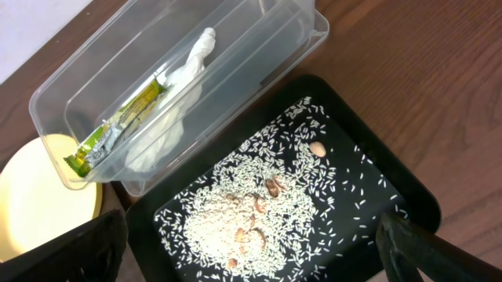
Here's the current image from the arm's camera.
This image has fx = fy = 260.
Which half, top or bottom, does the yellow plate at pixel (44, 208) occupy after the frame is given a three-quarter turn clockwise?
bottom
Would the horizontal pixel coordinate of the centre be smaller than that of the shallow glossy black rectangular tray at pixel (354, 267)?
yes
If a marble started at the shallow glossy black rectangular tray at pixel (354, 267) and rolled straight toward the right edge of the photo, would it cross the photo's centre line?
no
